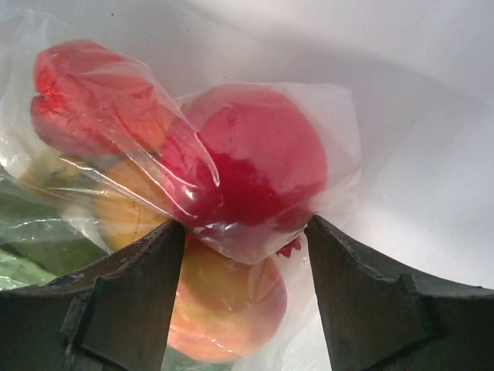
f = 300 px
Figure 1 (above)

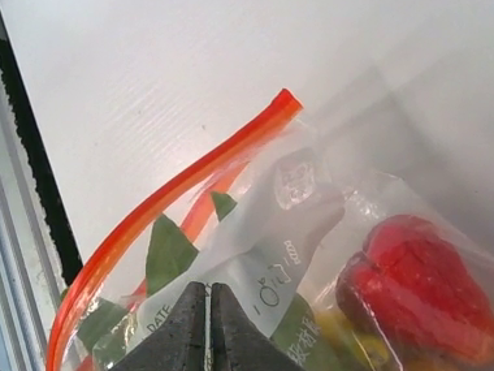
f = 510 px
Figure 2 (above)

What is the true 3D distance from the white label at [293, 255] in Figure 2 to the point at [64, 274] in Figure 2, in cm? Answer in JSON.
{"value_cm": 23.1}
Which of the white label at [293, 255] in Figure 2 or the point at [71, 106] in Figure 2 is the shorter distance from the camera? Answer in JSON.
{"value": "white label at [293, 255] in Figure 2"}
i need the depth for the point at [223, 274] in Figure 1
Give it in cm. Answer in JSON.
{"value_cm": 14.5}
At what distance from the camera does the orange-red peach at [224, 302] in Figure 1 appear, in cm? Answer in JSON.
{"value_cm": 14.4}
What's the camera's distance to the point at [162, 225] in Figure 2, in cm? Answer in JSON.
{"value_cm": 22.7}
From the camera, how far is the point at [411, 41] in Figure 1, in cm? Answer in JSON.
{"value_cm": 14.3}
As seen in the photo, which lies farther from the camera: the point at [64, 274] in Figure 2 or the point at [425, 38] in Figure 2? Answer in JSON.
{"value": "point at [64, 274] in Figure 2"}
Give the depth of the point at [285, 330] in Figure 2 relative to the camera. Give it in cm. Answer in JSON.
{"value_cm": 20.6}
